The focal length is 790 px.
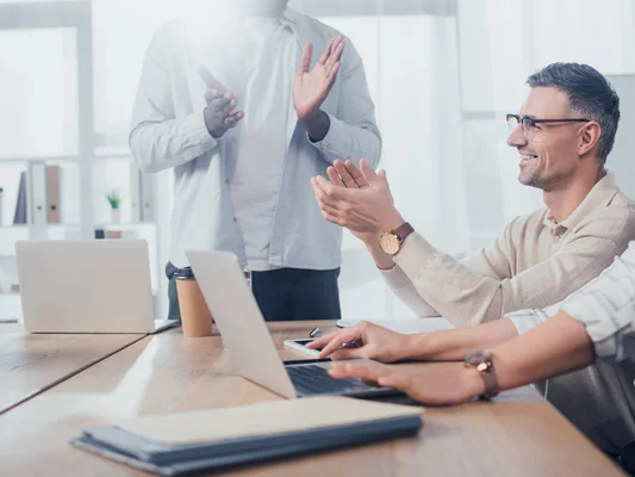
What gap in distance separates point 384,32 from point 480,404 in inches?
151

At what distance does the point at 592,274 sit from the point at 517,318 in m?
0.35

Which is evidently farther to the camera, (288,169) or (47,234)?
(47,234)

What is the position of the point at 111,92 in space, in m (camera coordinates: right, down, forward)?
(-1.21, -0.85, 4.63)

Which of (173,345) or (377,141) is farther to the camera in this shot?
(377,141)

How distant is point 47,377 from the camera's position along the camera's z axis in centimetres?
120

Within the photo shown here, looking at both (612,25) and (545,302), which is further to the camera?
(612,25)

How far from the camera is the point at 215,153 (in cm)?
237

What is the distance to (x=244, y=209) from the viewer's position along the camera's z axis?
2.44m

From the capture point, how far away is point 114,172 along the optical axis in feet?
15.3

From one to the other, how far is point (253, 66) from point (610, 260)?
1.39m

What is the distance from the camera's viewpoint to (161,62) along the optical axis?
246cm

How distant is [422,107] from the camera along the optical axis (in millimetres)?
4506

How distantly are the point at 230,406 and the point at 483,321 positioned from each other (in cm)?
71

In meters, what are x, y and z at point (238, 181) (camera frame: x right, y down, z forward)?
(-0.24, -0.17, 2.43)

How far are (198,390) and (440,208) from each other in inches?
140

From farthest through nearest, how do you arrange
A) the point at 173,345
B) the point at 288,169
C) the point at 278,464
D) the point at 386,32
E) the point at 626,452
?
the point at 386,32 → the point at 288,169 → the point at 173,345 → the point at 626,452 → the point at 278,464

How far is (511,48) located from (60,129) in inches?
106

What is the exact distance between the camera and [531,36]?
178 inches

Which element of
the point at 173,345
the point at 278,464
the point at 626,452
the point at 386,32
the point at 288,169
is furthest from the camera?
the point at 386,32

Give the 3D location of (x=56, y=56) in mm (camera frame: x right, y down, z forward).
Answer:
(-1546, -1077, 4695)

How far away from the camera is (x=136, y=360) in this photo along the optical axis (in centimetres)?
135

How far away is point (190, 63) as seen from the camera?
246 cm
